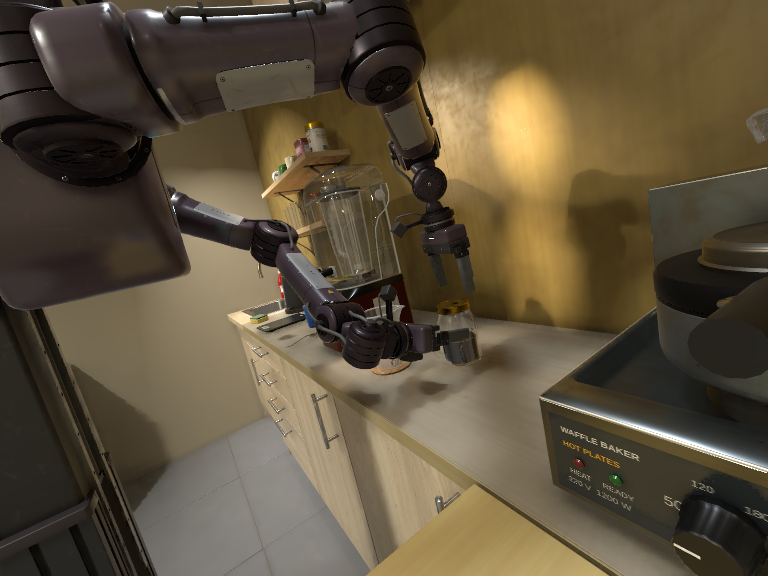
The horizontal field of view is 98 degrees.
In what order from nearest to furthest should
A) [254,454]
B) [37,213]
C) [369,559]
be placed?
1. [37,213]
2. [369,559]
3. [254,454]

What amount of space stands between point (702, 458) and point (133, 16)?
548mm

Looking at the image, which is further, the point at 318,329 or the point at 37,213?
the point at 318,329

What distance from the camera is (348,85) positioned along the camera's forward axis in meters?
0.352

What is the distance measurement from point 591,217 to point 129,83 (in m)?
0.756

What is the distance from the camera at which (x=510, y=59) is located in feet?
2.390

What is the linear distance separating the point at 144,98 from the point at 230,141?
8.103 ft

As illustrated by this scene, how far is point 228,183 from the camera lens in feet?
7.837

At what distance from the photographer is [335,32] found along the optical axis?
1.024 feet

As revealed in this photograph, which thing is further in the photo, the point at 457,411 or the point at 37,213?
the point at 457,411

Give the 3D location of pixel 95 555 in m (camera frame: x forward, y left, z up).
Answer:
(0.426, 0.371, -0.344)

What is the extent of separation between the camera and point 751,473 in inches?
8.53

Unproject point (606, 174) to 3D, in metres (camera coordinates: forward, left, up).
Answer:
(0.639, -0.429, 0.219)

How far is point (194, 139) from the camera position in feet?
7.452

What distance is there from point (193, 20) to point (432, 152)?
0.418 metres

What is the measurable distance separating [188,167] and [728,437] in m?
2.723

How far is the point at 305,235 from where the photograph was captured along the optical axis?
71.79 inches

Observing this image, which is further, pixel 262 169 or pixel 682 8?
pixel 262 169

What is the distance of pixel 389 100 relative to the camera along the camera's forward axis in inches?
15.07

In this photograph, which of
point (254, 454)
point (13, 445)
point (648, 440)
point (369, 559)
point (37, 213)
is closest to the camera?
point (648, 440)

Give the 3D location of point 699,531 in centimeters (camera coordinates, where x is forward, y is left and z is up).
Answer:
(22.1, -21.0, -16.2)

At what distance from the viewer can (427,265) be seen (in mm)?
1161

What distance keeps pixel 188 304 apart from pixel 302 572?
173.8 cm
